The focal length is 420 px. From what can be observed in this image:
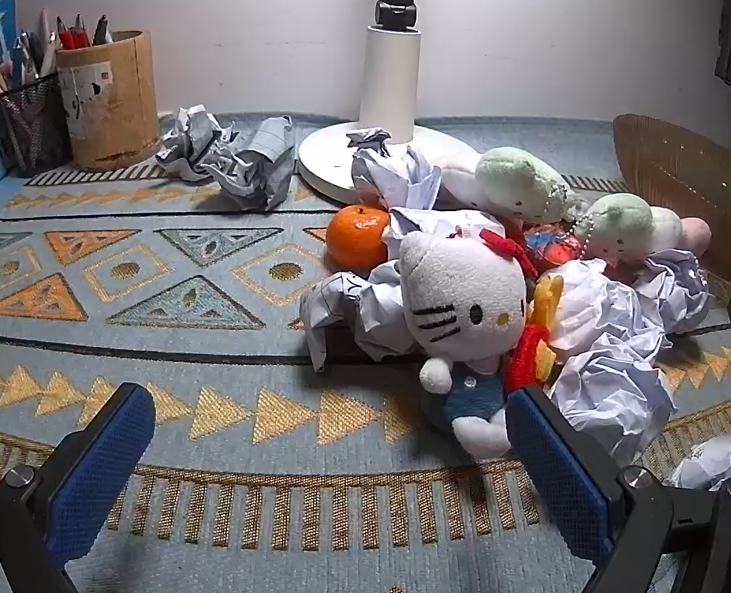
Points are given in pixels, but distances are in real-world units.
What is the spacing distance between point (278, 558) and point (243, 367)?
0.089m

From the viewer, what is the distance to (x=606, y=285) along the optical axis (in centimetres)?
17.5

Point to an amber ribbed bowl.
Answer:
(709, 199)

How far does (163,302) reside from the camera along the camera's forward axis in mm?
210

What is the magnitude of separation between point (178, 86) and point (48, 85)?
0.459 ft

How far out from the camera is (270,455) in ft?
0.506

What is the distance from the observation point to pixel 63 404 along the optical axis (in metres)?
0.152

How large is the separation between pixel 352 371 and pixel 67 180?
324 millimetres

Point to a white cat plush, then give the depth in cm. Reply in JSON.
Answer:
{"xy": [463, 315], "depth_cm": 14.5}

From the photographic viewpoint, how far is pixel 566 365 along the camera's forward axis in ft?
0.547

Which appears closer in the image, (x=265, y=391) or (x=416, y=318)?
(x=416, y=318)

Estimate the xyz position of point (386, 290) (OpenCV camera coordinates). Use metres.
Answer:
(0.008, -0.002, 0.161)

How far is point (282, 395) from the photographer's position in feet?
0.578

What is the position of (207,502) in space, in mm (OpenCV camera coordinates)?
(-57, 78, 135)

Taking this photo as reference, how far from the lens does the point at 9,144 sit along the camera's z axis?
29.5 cm

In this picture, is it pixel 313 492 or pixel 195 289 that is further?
pixel 195 289

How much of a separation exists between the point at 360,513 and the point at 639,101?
540 millimetres

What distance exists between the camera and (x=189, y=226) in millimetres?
264

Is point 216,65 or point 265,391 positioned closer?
point 265,391

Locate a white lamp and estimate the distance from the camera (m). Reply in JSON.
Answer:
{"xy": [398, 35], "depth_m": 0.286}
